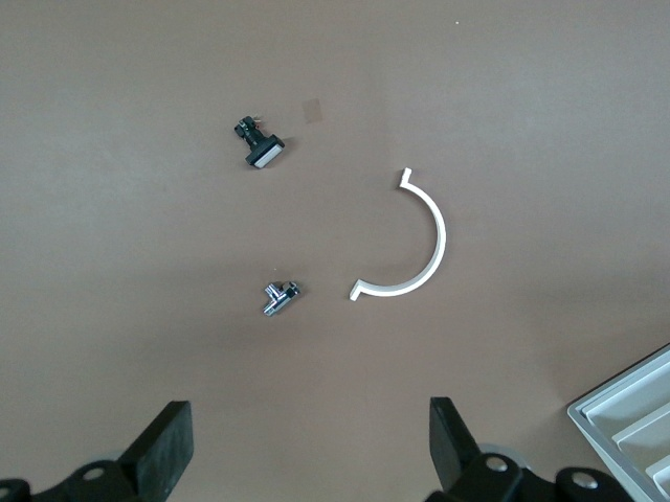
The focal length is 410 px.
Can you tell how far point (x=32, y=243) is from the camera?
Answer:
0.596 m
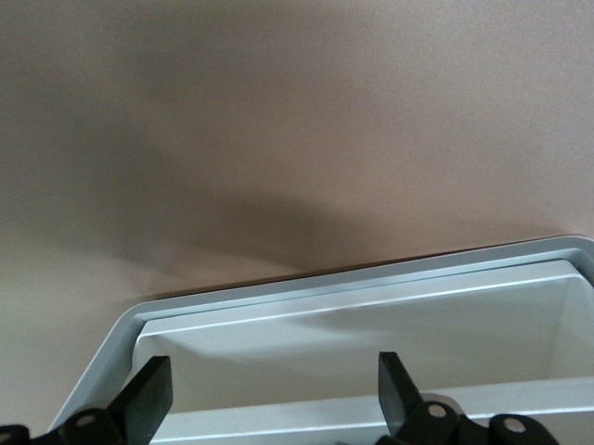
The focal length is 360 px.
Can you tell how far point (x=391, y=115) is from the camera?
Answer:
0.161 m
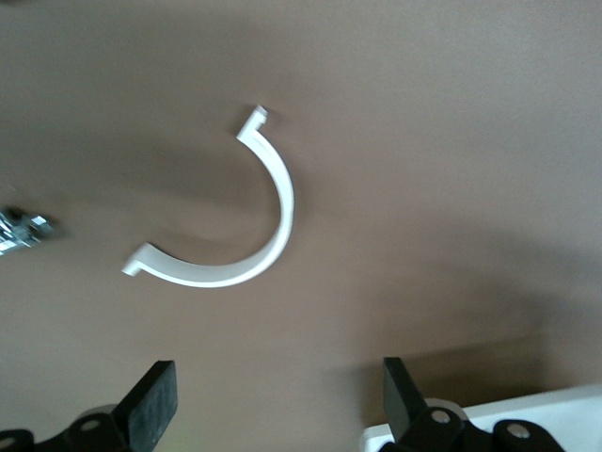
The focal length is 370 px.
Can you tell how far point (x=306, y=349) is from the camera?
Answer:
0.411 m
